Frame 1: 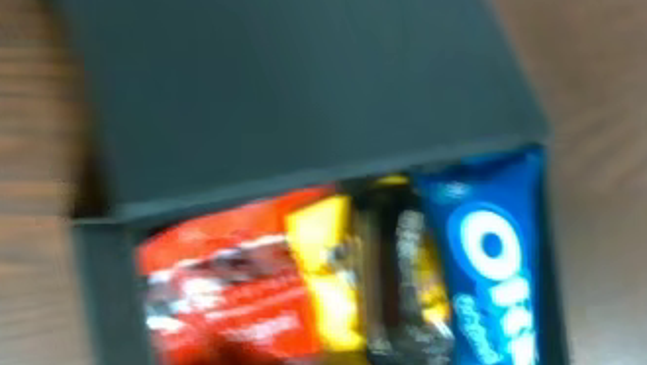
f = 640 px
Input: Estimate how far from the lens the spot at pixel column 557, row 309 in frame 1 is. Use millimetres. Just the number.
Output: 292
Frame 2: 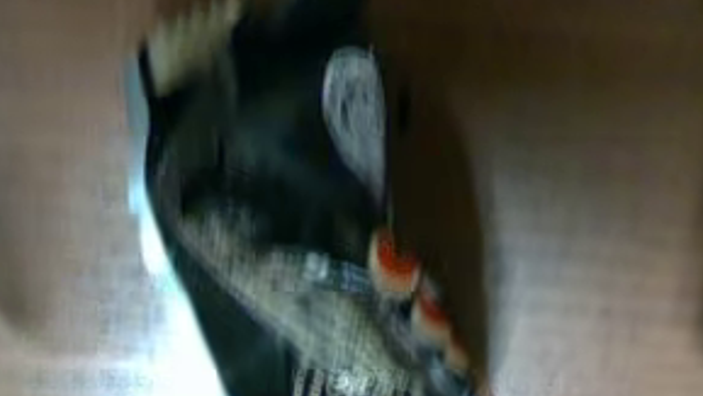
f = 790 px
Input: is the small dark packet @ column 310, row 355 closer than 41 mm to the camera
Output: nope
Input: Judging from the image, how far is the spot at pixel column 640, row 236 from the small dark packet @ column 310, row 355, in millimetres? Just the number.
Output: 47
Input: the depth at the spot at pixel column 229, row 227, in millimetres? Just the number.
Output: 72
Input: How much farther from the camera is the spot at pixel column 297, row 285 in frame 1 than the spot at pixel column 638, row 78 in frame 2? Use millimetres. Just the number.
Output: 168
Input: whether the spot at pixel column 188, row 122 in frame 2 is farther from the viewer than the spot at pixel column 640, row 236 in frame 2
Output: nope
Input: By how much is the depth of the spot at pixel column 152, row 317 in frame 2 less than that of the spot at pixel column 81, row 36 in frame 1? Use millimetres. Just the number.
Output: 87
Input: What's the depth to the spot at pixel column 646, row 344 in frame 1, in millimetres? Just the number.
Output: 476
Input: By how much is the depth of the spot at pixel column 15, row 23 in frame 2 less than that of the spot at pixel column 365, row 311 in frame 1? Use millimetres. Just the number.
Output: 181
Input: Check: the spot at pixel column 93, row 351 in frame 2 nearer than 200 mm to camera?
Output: yep
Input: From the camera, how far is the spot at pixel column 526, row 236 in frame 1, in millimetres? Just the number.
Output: 281
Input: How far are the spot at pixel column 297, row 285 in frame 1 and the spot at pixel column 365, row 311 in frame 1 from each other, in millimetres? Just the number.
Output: 33
